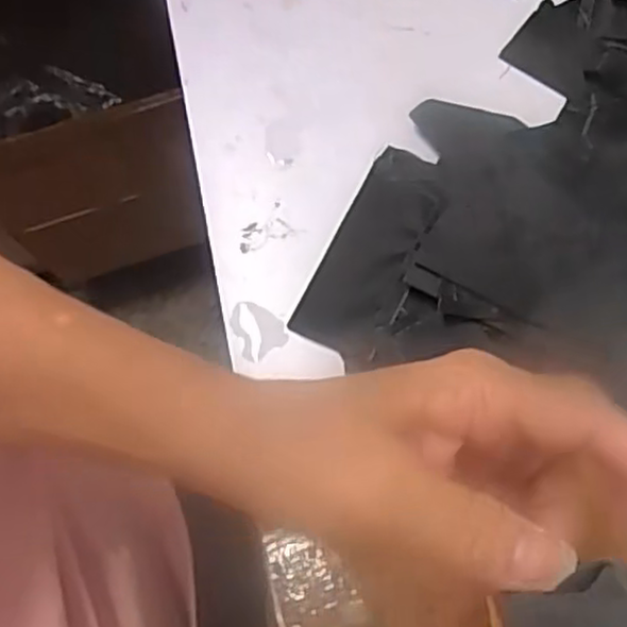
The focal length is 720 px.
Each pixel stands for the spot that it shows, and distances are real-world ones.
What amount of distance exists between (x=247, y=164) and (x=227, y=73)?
83 millimetres

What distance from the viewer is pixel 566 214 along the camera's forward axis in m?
0.407

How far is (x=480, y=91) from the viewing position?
1.528 ft

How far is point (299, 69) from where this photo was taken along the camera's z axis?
50.6 cm

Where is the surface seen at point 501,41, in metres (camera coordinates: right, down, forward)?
(0.134, -0.195, 0.482)

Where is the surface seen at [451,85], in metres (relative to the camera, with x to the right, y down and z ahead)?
(0.095, -0.157, 0.471)

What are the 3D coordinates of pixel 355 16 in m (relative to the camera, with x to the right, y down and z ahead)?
(0.032, -0.221, 0.516)

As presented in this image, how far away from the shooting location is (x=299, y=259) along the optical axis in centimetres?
44.7

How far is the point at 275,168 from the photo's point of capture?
1.551 ft

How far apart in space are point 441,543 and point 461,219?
265 mm

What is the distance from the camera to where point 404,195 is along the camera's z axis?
0.437 m

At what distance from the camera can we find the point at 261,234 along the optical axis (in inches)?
17.93

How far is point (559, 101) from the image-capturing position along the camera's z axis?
1.513 ft

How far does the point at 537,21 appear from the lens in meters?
0.482

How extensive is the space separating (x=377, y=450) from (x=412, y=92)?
13.50 inches
